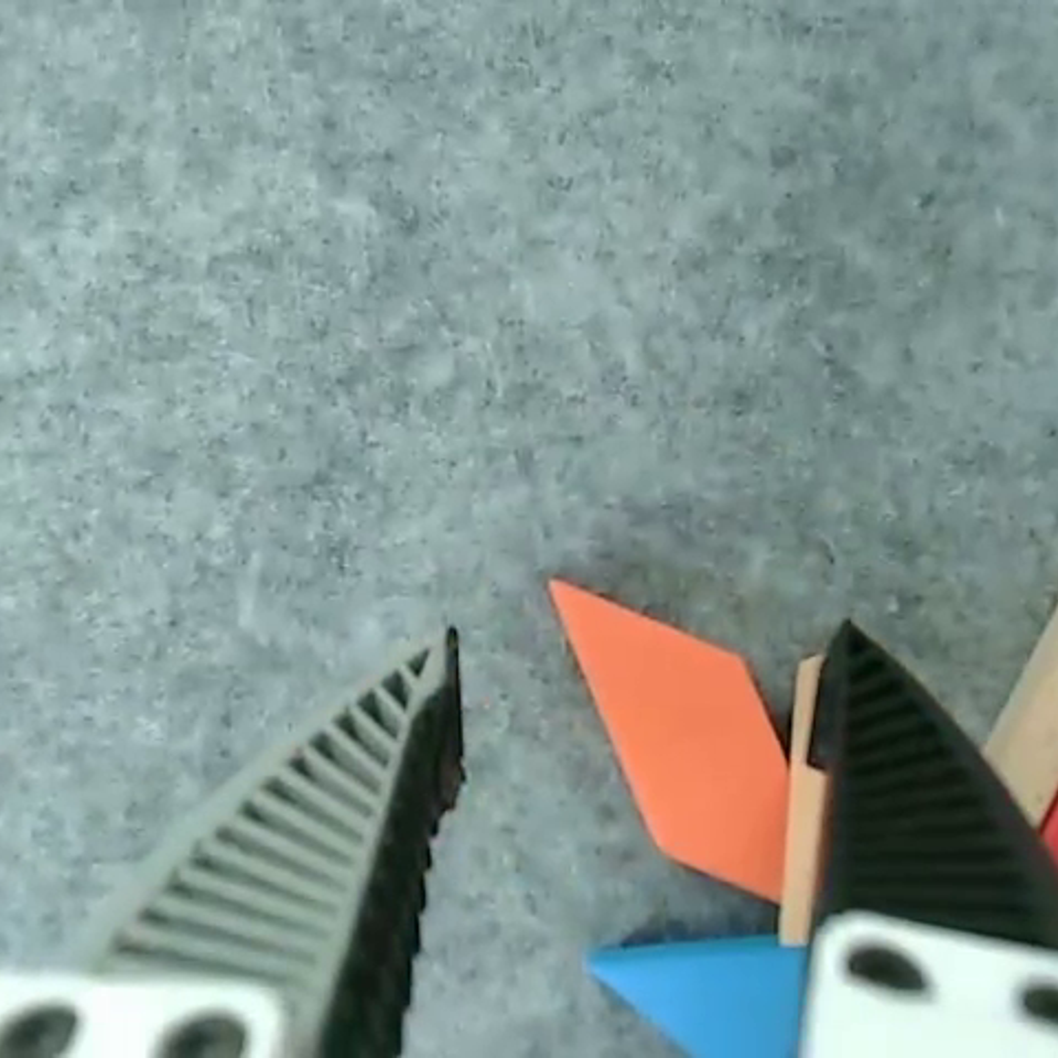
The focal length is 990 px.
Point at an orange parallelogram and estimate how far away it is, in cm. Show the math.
Pixel: (679, 704)
Edge pixels: (620, 759), (761, 701)
Span in pixels = sqrt((761 - 620)^2 + (759 - 701)^2) = 152 px
Physical span ≈ 2.5 cm
Distance = focal length * physical span / span in pixels = 990 * 2.5 / 152 = 16.3 cm
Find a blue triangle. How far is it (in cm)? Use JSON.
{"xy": [724, 997], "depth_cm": 15.9}
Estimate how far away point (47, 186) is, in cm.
17.8
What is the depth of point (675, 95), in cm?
18.5
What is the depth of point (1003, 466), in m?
0.18
